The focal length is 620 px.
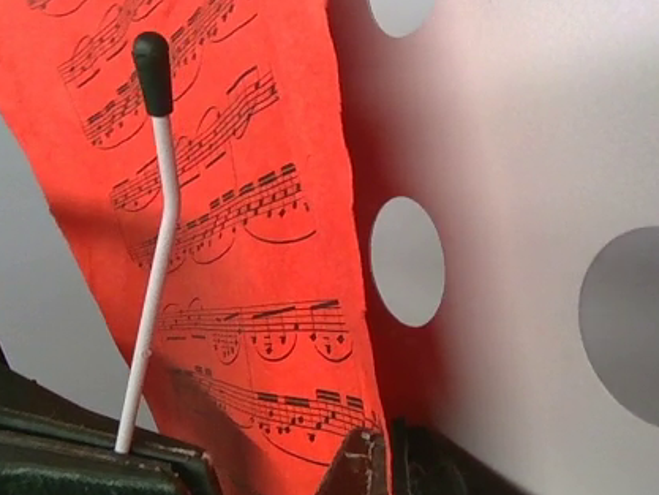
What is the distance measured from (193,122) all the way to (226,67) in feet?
0.057

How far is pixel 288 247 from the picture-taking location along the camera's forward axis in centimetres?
10.4

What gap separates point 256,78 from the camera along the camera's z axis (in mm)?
100

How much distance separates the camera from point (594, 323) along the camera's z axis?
6.5 cm

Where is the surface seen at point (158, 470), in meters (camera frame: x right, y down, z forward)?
(-0.035, 0.045, 0.129)

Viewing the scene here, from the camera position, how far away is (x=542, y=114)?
6.7 centimetres

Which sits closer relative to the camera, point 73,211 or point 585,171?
point 585,171

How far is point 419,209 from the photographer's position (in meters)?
0.088

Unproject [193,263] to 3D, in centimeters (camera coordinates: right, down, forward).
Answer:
(-2.9, 0.3, 13.5)

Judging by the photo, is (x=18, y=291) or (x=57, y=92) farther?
(x=18, y=291)

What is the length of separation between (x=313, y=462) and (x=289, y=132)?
0.060 m

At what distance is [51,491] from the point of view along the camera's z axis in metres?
0.126

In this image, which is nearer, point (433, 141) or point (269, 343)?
point (433, 141)

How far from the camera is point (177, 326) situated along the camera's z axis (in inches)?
5.95

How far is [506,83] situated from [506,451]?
0.048 meters

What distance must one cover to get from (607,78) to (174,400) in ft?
0.448

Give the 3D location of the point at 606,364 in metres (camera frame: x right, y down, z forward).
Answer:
(0.030, 0.013, 0.065)

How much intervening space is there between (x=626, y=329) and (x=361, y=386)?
47 mm

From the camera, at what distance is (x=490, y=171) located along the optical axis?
7.5 centimetres

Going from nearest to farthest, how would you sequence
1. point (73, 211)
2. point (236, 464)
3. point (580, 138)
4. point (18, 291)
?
point (580, 138)
point (236, 464)
point (73, 211)
point (18, 291)

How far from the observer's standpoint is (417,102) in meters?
0.084

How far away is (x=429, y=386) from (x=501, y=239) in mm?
28

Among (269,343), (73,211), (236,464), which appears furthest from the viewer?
(73,211)
